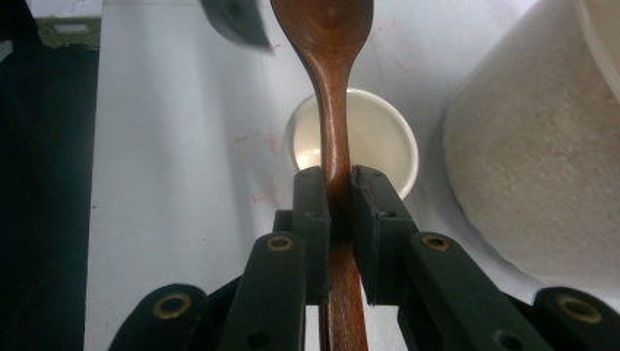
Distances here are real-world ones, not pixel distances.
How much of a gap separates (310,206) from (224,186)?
13.2 centimetres

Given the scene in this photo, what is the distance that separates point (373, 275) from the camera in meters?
0.075

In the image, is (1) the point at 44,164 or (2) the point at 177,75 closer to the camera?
(2) the point at 177,75

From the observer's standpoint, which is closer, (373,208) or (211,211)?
(373,208)

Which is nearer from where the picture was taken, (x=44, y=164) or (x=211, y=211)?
(x=211, y=211)

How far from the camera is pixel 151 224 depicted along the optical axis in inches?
7.22

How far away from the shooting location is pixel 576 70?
11.9cm

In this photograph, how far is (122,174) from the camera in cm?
18.9

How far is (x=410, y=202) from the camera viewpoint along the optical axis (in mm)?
218

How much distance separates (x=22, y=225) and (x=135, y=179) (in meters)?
0.127

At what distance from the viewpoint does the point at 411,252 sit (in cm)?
6.7

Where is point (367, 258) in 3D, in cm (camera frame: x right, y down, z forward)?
(1.4, 2.0, 7.8)

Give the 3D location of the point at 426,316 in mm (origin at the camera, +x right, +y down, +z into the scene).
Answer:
(23, 28, 62)

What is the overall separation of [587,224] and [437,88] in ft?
0.503

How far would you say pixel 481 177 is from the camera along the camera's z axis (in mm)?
176

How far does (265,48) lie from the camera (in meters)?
0.238

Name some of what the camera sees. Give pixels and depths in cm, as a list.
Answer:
- wooden spoon (332, 88): 9.8 cm

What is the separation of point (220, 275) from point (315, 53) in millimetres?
137
